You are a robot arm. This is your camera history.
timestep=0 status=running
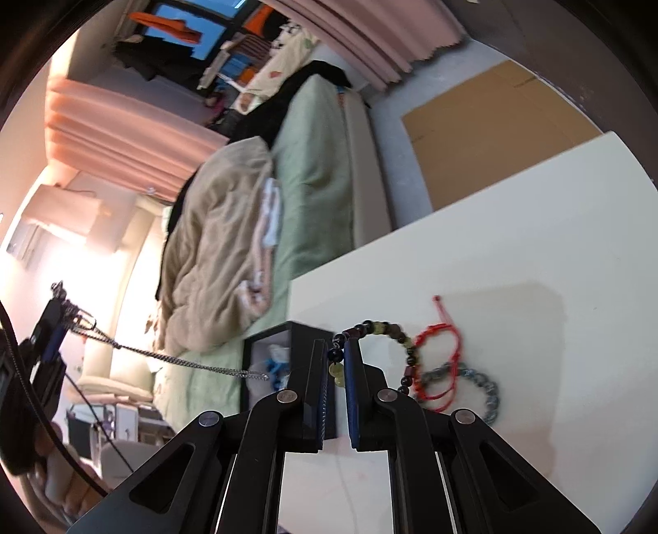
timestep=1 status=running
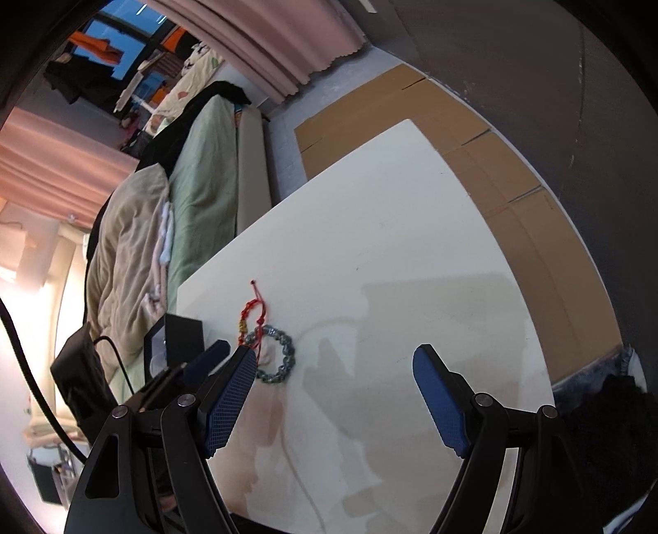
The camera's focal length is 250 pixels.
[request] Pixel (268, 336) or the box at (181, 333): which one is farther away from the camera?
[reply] box at (181, 333)
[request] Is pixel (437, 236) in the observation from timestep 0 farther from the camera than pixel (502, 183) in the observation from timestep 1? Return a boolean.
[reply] False
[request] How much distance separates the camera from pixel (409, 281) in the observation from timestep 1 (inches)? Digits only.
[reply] 6.8
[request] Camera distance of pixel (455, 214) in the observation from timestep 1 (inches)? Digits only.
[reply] 6.4
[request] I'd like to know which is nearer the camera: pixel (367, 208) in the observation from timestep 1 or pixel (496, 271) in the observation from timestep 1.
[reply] pixel (496, 271) in the observation from timestep 1
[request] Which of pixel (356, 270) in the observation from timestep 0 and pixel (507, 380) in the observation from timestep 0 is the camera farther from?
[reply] pixel (356, 270) in the observation from timestep 0
